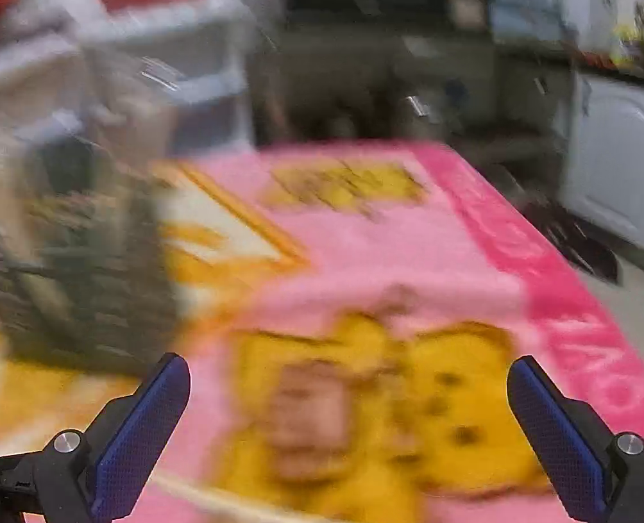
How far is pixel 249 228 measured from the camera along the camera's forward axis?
43.5 centimetres

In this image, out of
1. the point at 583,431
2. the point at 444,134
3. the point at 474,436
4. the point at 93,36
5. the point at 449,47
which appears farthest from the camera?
the point at 449,47

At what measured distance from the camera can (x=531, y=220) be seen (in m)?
1.312

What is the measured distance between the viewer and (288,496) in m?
0.179

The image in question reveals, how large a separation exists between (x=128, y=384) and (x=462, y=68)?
5.194ft

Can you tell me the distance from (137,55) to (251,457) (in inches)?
29.36

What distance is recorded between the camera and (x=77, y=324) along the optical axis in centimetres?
22.9

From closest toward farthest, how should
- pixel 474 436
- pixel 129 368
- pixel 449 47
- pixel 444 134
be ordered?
pixel 474 436, pixel 129 368, pixel 444 134, pixel 449 47

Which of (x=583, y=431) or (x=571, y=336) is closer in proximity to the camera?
(x=583, y=431)

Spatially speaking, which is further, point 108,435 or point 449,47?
point 449,47

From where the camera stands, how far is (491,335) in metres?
0.265

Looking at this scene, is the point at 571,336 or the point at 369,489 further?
the point at 571,336

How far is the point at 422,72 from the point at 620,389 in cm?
137.6

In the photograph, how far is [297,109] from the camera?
1.188m

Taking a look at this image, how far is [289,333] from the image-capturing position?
0.288m

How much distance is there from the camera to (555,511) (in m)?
0.147

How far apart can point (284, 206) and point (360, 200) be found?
3.68 inches

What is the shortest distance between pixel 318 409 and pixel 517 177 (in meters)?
1.546

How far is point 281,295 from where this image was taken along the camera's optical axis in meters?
0.308

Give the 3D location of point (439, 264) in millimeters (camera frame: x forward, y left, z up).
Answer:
(352, -108, -3)

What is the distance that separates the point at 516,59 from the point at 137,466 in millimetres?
1803

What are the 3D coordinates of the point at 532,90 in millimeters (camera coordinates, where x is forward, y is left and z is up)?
(1384, -881, 725)

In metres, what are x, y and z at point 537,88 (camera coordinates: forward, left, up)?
(1.351, -0.892, 0.722)
